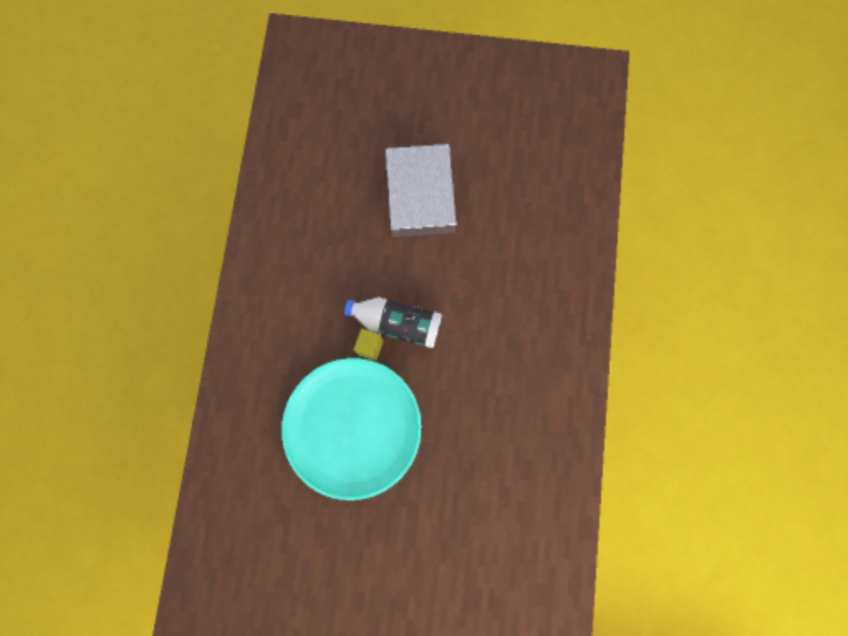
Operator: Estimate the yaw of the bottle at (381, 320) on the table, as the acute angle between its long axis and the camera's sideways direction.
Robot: 15 degrees
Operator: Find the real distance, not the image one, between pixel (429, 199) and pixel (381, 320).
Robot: 26.5 centimeters
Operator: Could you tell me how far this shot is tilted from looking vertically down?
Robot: 10 degrees
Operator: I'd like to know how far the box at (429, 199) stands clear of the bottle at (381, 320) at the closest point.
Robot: 13.7 centimeters
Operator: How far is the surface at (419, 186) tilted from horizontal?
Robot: 0 degrees
